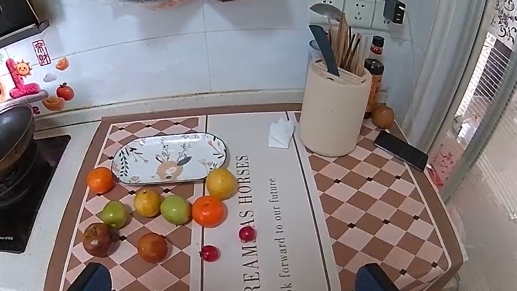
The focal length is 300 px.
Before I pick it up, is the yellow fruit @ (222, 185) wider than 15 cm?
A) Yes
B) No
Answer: B
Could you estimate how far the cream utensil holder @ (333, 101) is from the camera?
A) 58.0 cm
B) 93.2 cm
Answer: A
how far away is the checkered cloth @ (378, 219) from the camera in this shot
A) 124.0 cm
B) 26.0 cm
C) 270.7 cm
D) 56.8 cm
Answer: D
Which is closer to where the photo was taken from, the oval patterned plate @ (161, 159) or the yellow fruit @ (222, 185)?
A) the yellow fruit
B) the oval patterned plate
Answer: A
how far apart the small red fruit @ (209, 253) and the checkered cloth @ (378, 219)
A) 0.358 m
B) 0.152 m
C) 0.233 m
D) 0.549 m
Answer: A
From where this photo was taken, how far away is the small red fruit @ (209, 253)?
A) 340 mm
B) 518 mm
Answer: B
